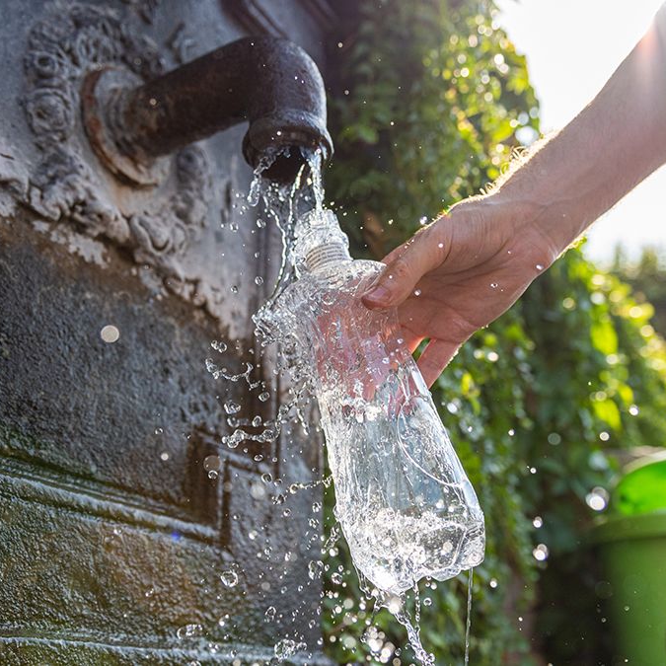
Could you tell me how long the clear plastic bottle at (376, 419) is in the real world?
(A) 101 mm
(B) 219 mm
B
open gripper how much for the clear plastic bottle at (376, 419)?
(A) 234 mm
(B) 447 mm
(C) 122 mm
(D) 64 mm
D
Camera distance of the rusty metal pipe at (214, 108)?
(A) 156 mm
(B) 319 mm
(C) 652 mm
C
